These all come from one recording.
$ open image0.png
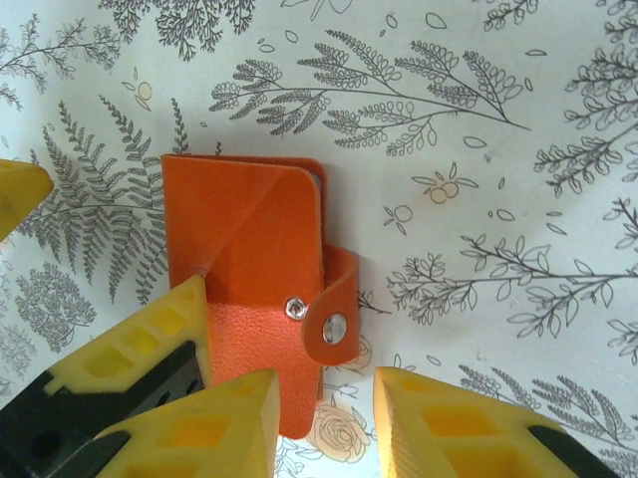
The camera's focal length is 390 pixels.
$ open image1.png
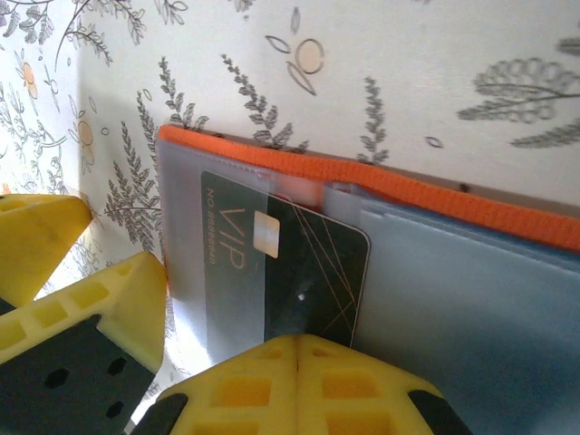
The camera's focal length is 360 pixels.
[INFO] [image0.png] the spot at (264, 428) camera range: 75 mm
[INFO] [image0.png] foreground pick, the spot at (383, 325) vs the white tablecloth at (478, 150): The white tablecloth at (478, 150)
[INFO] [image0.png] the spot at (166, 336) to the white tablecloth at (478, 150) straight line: 112 mm
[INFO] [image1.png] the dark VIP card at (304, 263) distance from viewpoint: 90 mm
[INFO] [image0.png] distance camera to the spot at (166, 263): 180 mm
